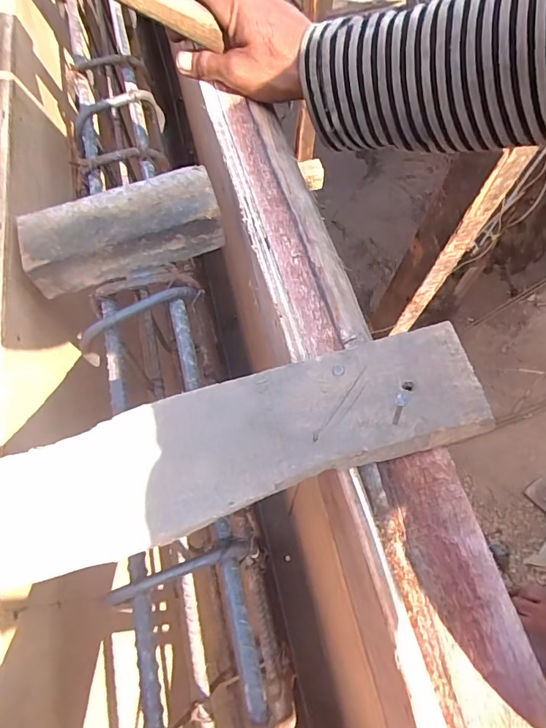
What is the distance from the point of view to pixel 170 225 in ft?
1.092

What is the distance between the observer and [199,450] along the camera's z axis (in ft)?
0.801

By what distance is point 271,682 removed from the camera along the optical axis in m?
0.377

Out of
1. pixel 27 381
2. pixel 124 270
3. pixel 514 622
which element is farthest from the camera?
pixel 124 270

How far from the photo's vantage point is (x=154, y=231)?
33.1 centimetres

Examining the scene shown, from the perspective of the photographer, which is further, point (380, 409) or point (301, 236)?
point (301, 236)

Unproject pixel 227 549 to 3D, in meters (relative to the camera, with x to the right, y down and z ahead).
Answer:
(-0.027, 0.111, 0.269)

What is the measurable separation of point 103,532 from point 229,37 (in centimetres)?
38.2

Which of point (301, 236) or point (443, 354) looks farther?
point (301, 236)

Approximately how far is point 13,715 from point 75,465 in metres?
0.123

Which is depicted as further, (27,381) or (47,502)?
(27,381)

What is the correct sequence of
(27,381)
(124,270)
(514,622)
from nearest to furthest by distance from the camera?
(514,622) < (27,381) < (124,270)

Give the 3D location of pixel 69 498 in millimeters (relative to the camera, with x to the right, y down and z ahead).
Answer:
(-110, 73, 242)

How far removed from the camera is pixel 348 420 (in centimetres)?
25.2

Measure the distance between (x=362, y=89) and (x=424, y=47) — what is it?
51 millimetres

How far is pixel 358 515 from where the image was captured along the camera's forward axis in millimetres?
245

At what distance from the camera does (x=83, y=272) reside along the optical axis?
1.122 feet

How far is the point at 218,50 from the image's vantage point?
0.375 metres

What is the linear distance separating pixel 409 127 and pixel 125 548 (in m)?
0.360

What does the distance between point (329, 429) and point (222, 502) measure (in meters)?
0.070

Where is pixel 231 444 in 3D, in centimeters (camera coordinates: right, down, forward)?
(-2.3, 4.4, 24.6)

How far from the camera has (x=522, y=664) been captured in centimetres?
21.7

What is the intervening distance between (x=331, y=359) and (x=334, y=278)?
0.079 m
